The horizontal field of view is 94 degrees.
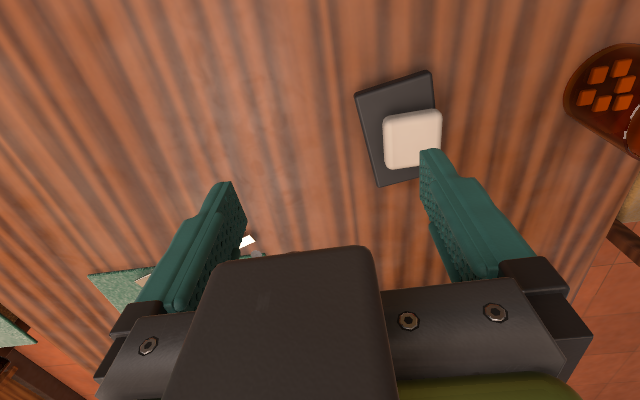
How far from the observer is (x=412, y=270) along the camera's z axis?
0.487 m

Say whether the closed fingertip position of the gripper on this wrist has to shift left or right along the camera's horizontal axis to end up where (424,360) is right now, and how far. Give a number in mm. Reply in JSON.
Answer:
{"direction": "right", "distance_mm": 17}

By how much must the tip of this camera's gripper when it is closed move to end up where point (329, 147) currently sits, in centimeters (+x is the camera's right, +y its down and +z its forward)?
(0.8, -5.7, 20.4)

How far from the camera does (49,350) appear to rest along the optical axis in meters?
2.073

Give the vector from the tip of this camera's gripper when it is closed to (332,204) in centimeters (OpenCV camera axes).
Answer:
(1.4, 1.2, 25.3)

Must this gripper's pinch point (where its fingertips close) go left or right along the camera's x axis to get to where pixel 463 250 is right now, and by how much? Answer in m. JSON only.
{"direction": "right", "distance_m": 0.041}

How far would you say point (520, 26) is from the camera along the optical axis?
289 mm

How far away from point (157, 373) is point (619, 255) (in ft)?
7.085

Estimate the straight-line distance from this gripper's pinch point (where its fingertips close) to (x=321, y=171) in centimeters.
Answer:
22.5

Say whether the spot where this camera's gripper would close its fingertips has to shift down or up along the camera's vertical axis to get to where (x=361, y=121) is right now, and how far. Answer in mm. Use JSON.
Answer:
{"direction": "up", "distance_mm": 79}

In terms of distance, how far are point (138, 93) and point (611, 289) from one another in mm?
2368

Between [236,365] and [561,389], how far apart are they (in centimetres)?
5.3

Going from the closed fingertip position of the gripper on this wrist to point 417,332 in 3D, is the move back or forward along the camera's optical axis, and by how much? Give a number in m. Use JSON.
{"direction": "back", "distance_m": 0.096}

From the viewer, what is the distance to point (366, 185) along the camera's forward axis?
1.291ft

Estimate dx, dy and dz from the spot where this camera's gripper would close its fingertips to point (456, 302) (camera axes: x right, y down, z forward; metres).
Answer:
(0.027, 0.029, -0.092)

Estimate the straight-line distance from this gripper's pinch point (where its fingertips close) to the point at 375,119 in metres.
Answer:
0.192

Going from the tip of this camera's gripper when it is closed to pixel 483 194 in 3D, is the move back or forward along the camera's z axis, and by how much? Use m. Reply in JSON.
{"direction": "back", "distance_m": 0.050}

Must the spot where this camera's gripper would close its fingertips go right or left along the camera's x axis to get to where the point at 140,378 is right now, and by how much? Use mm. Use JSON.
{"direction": "left", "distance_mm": 43}

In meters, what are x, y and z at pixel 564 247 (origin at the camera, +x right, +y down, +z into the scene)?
(0.371, 0.072, 0.457)

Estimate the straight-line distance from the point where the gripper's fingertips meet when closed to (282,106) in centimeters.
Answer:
20.6
